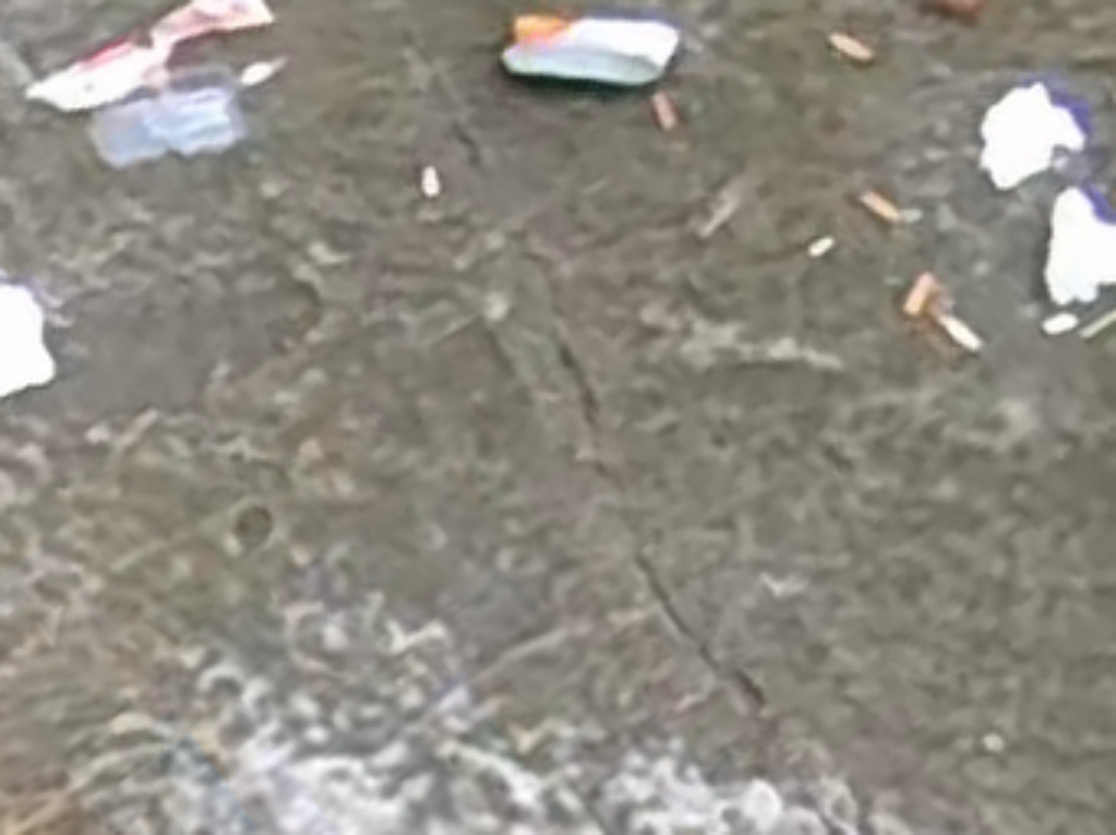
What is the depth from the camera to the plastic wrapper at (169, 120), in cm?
185.1
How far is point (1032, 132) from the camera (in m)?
1.76
